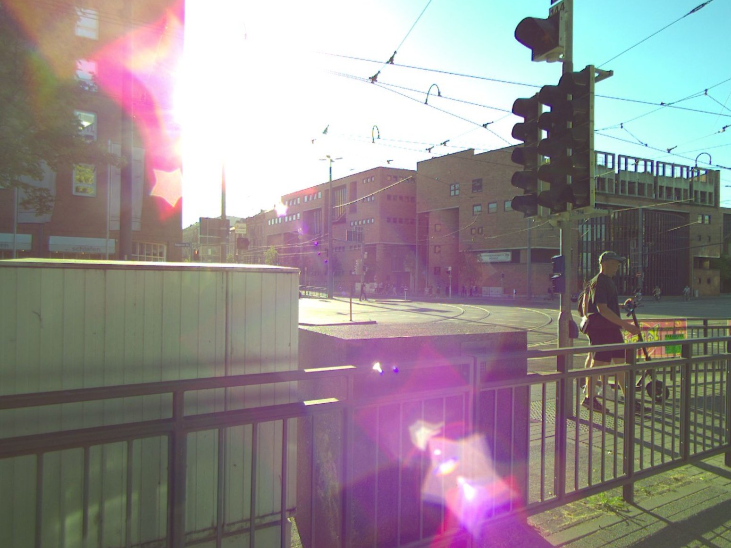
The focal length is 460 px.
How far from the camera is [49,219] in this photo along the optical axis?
23442 millimetres

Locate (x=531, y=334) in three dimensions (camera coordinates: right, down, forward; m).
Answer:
(4.89, 1.73, 14.09)

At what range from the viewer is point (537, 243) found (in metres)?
63.7

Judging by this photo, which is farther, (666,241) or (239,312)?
(666,241)

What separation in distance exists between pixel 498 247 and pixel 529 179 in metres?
68.3

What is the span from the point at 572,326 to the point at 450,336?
26.8 ft

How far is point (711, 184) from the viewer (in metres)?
80.9

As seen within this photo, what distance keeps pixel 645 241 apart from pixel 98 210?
69829 millimetres

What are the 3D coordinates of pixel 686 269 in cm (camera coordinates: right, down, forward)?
(5097, -70, 7747)

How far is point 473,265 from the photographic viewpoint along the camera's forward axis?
63041 millimetres

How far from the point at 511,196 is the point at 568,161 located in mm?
860

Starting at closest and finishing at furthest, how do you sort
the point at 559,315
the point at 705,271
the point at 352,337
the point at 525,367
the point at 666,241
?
the point at 559,315, the point at 525,367, the point at 352,337, the point at 666,241, the point at 705,271

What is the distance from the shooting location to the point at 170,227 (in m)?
26.7

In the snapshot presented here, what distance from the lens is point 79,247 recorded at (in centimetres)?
2388

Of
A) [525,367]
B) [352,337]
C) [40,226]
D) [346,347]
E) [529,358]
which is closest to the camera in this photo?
[525,367]

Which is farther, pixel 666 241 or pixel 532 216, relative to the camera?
pixel 666 241

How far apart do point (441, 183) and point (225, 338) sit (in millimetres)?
66029

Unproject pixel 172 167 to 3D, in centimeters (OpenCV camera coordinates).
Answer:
(-1143, -604, 2675)

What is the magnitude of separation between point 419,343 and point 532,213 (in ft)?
21.9

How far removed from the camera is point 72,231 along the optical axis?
78.7 ft

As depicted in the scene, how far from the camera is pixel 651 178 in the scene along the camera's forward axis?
75212mm

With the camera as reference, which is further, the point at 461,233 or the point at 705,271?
the point at 705,271

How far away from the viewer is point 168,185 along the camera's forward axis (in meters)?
26.6
